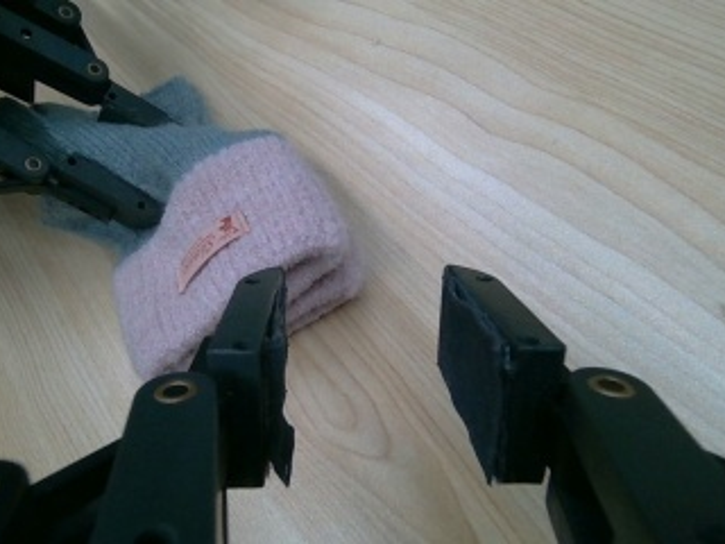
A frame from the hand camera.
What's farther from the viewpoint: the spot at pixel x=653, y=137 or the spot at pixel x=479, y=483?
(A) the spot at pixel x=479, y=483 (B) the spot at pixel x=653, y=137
B
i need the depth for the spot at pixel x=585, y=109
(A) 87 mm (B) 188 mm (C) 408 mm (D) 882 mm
B
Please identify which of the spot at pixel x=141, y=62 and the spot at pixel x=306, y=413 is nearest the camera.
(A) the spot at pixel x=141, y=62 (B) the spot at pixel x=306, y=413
B
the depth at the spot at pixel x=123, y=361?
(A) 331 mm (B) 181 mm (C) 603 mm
B
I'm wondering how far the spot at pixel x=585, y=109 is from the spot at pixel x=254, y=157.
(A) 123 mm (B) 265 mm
A
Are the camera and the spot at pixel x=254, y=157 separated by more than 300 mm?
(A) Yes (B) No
B
